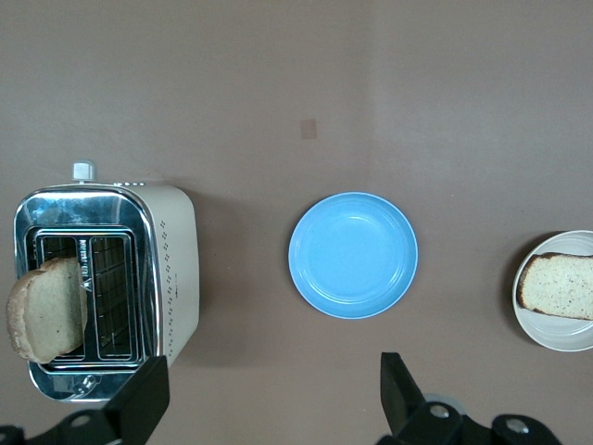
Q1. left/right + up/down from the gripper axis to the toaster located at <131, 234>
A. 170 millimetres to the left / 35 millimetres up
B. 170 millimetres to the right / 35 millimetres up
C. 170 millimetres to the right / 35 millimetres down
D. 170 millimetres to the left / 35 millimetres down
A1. A. 170 millimetres to the left / 35 millimetres up

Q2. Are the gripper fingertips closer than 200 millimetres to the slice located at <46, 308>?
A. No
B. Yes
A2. A. No

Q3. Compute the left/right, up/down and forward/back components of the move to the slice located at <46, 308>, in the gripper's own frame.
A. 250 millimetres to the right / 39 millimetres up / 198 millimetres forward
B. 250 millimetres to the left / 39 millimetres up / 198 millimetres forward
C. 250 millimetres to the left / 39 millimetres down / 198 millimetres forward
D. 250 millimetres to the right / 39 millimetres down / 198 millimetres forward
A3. C. 250 millimetres to the left / 39 millimetres down / 198 millimetres forward

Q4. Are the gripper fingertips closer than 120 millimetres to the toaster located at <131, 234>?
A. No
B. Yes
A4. A. No

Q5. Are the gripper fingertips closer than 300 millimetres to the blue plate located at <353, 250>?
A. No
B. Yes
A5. A. No

